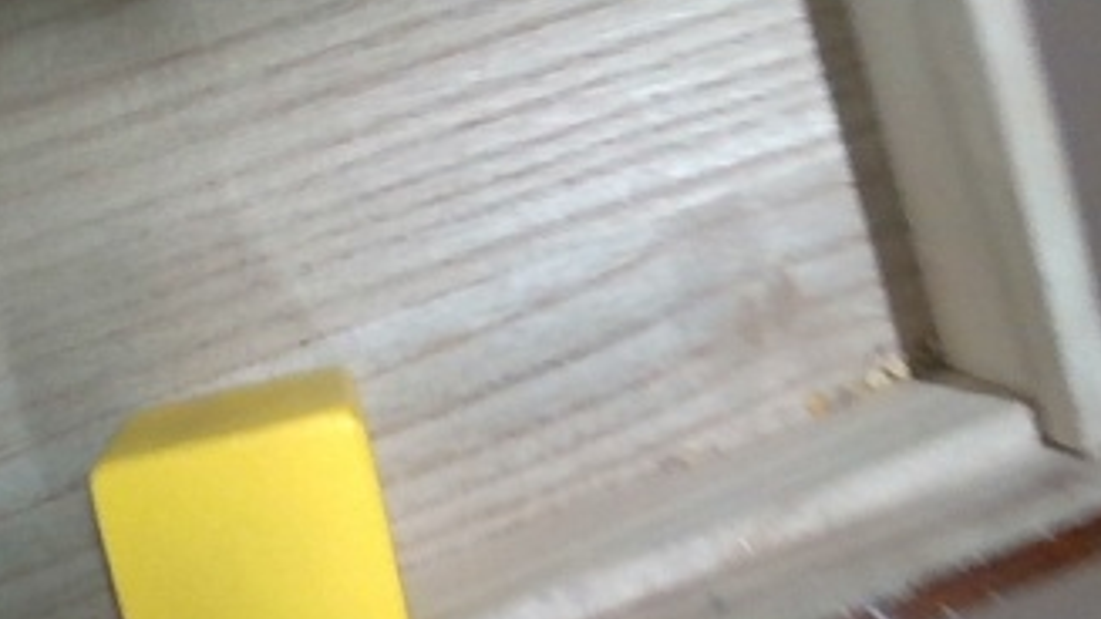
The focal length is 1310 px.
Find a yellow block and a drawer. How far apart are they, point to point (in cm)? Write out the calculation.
Yellow block: pixel (240, 509), depth ≈ 22.7 cm
Drawer: pixel (570, 89), depth ≈ 27.5 cm
Offset in the image plane ≈ 10.2 cm
Depth offset = 27.5 - 22.7 = 4.8 cm
Total distance = √(offset in the image plane² + depth offset²) = √(10.2² + 4.8²) = 11.3 cm
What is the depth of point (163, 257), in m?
0.270
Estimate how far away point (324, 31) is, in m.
0.267
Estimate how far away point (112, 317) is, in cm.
27.0
